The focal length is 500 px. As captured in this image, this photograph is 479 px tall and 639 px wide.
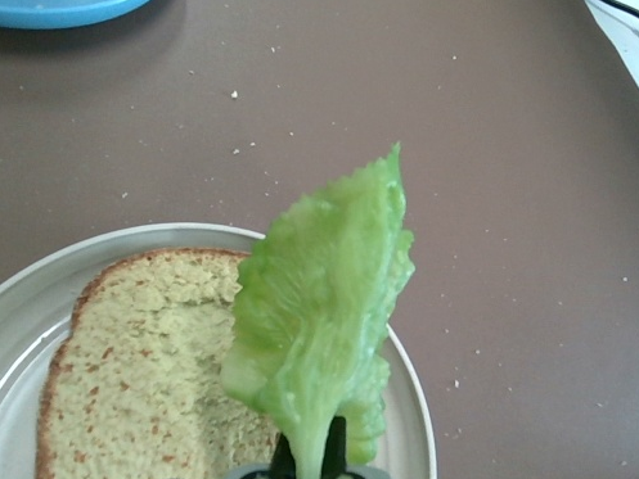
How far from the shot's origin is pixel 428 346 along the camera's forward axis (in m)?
0.266

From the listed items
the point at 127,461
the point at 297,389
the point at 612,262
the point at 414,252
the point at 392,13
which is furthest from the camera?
the point at 392,13

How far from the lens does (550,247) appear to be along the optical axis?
32.7 centimetres

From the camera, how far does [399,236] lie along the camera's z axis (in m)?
0.149

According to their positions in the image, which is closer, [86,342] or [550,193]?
[86,342]

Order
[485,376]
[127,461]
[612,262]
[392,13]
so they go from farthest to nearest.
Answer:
[392,13], [612,262], [485,376], [127,461]

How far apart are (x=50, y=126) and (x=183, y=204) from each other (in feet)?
0.264

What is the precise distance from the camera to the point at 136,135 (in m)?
0.284

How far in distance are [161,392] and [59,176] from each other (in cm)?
12.9

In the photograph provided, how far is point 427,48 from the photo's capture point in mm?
398

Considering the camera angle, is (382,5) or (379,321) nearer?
(379,321)

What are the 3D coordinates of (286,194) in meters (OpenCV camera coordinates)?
(-0.019, -0.026, 0.291)

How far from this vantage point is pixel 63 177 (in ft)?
0.852

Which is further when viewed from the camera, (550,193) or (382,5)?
(382,5)

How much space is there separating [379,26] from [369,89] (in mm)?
73

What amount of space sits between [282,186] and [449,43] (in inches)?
8.55

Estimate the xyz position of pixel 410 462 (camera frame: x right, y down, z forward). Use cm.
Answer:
(4.0, 9.8, 21.1)

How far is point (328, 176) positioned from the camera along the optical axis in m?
0.306

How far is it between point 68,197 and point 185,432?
0.135 meters

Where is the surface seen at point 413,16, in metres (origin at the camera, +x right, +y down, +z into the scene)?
(0.078, -0.184, 0.415)

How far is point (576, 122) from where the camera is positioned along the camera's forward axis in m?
0.406

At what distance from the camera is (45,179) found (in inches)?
10.12
